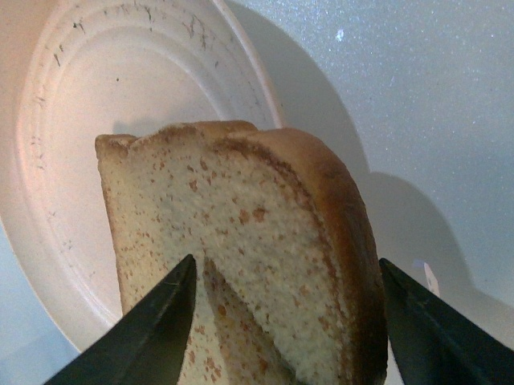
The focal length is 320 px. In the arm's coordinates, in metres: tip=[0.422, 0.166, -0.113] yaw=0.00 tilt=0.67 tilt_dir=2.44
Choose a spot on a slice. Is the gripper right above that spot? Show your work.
Slice: pixel (257, 257)
Spot straight below the gripper: (282, 267)
Offset right in the picture ≈ 0.000 m
Offset up in the picture ≈ 0.007 m
Picture right, in the arm's axes = (cos(yaw), sin(yaw)) = (cos(0.00), sin(0.00)) = (1.000, 0.000)
Picture up, in the arm's axes = (-sin(yaw), cos(yaw)) = (0.000, 1.000)
Move = offset right · picture right + offset up · picture up = 0.000 · (1.000, 0.000) + 0.007 · (0.000, 1.000) = (0.000, 0.007) m
New position = tip + move = (0.422, 0.166) + (0.000, 0.007) = (0.422, 0.173) m
Distance to move = √(0.000² + 0.007²) = 0.007 m
Lined up (within 0.02 m)? 0.007 < 0.02, so yes
